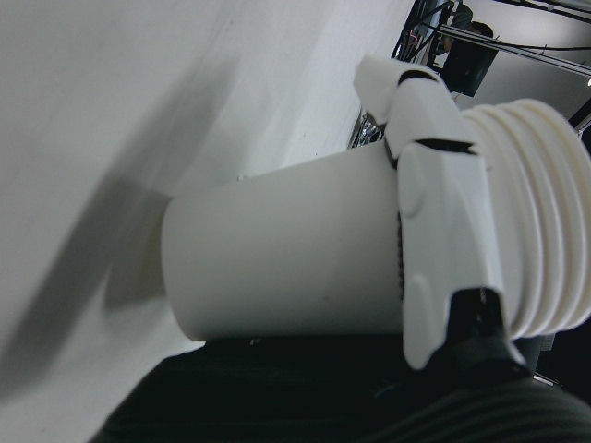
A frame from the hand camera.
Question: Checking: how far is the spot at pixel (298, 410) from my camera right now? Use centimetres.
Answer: Maybe 7.7 cm.

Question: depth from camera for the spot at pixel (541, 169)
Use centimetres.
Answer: That's 8.8 cm.

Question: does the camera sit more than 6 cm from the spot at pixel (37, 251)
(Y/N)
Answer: Y

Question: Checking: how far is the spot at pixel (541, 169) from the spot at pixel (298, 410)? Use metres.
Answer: Roughly 0.068 m in a straight line.

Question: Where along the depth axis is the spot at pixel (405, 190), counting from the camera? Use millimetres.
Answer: That's 82 mm.

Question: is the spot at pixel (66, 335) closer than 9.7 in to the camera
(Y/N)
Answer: Y

